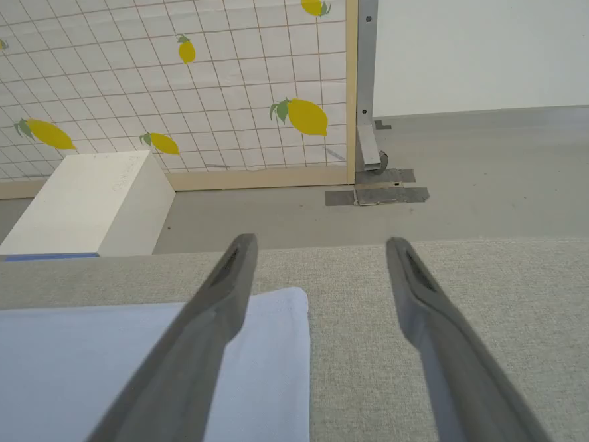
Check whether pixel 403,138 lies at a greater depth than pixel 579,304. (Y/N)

Y.

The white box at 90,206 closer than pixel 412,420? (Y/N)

N.

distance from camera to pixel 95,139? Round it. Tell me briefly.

Pixel 95,139 has a depth from the camera of 77 centimeters.

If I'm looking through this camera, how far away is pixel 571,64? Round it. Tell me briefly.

The distance from the camera to pixel 571,64 is 74 centimeters.

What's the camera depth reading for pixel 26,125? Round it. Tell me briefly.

In camera coordinates, pixel 26,125 has a depth of 75 centimeters.

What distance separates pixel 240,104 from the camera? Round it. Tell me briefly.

From the viewpoint of this photo, pixel 240,104 is 68 centimeters away.

